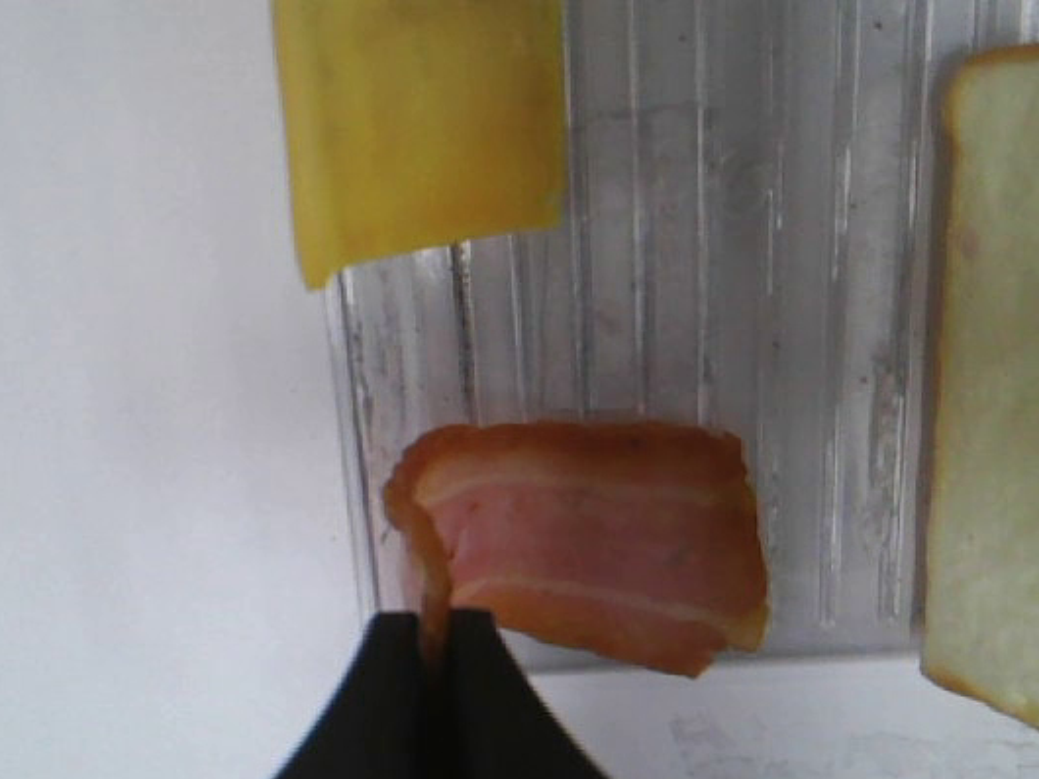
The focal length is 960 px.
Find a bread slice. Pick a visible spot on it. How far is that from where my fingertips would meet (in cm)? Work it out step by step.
Where the fingertips would meet: pixel (422, 682), depth ≈ 12.1 cm
Bread slice: pixel (990, 519), depth ≈ 16.0 cm
Forward = object depth - fingertip depth = 16.0 - 12.1 = 3.9 cm
Right of the fingertips ≈ 9.3 cm
Down from the fingertips ≈ -1.7 cm
Distance = √(forward² + right² + down²) = √(3.9² + 9.3² + (-1.7)²) = 10.2 cm
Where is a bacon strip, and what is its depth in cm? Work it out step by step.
Position in the image: (604, 538)
Edge pixels: (576, 426), (576, 646)
Apparent size = 646 - 426 = 220 px
Real size ≈ 4.3 cm
Distance from the camera = focal length · real size / apparent size = 960 · 4.3 / 220 = 18.8 cm
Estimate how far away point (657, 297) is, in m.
0.173
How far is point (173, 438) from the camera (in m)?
0.185
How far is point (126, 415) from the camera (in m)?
0.184
